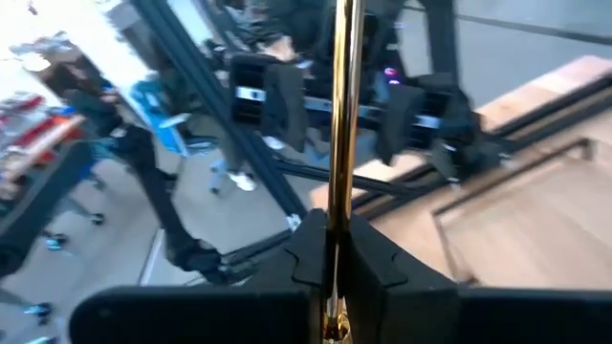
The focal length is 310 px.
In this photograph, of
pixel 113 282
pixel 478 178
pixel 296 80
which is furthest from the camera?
pixel 113 282

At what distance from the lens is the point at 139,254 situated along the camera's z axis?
2.737 meters

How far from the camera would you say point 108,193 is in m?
4.246

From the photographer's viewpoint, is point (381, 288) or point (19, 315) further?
point (19, 315)

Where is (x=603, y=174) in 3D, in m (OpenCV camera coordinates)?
(0.346, 0.005, 0.356)

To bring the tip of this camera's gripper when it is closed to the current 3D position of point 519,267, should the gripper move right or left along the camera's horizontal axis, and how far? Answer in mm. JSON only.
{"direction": "right", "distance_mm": 216}

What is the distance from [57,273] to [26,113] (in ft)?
6.816

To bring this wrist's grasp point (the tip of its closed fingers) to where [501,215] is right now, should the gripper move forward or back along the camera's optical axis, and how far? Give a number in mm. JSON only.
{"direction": "forward", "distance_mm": 266}

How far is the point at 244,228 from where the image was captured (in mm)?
2309

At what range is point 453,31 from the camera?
1.691 ft

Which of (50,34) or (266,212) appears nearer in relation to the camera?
(266,212)

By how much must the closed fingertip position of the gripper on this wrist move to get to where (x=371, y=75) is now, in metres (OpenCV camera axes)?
(0.045, -0.098, 0.151)

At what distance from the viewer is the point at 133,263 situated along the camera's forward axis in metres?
2.677

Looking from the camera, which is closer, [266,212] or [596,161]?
[596,161]

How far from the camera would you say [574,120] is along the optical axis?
60.4 cm

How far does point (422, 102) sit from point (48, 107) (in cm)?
503.7

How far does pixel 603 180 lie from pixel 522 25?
3.047 m

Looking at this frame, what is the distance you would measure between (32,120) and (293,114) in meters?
4.949

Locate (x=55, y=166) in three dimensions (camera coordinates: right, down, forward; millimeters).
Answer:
(-392, -5, 485)

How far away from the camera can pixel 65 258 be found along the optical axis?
336.6 cm

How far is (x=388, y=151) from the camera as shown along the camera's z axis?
0.743 feet

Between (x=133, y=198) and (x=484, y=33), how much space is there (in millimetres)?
4161

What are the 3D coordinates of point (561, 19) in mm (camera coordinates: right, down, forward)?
(2046, -1199, 2451)

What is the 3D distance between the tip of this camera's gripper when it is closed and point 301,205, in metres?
0.529

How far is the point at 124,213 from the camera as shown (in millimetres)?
3532

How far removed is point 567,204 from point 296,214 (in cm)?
42.1

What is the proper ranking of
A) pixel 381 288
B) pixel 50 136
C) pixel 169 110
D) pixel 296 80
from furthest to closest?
pixel 50 136, pixel 169 110, pixel 296 80, pixel 381 288
